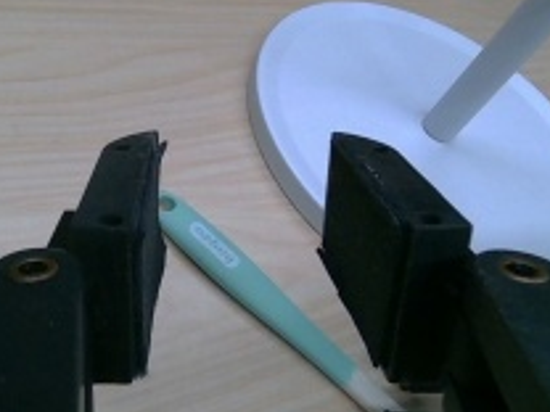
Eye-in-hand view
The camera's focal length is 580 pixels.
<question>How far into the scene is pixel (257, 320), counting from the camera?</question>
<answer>approx. 0.226m</answer>
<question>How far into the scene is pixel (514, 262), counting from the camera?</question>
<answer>approx. 0.079m</answer>
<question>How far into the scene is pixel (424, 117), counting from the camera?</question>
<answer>approx. 0.325m</answer>
